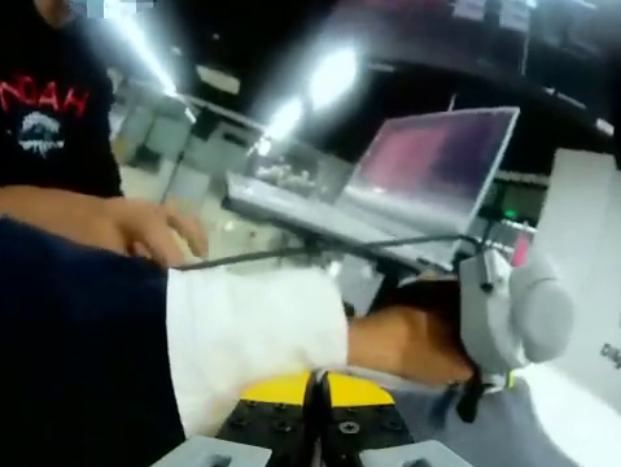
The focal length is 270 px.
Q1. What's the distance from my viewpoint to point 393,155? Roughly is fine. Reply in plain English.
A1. Roughly 0.50 m.

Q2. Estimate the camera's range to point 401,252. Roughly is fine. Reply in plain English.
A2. 0.28 m.

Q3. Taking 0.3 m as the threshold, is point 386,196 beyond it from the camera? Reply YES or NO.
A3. YES

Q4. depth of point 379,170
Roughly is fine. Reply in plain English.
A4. The camera is 0.52 m from point 379,170.

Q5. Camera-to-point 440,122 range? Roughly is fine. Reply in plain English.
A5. About 0.40 m from the camera.

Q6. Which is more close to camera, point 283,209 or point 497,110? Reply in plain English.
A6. It looks like point 283,209 is nearer.

